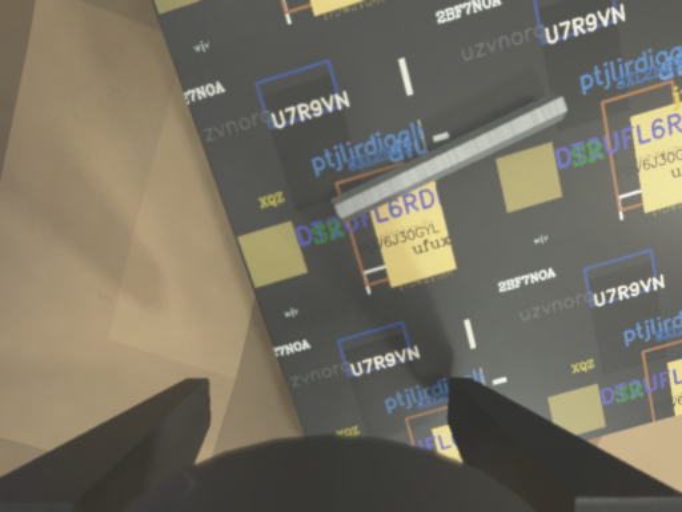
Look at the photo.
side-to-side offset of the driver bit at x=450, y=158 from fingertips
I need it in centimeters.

Around 3.6cm to the right.

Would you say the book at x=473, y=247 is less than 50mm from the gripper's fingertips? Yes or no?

no

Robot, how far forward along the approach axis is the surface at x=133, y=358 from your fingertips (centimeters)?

Approx. 2.6cm.

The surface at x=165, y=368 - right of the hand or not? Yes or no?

no

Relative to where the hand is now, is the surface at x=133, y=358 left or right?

Hmm, left.

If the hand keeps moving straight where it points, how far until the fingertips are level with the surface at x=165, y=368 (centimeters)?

Something like 2.6cm.

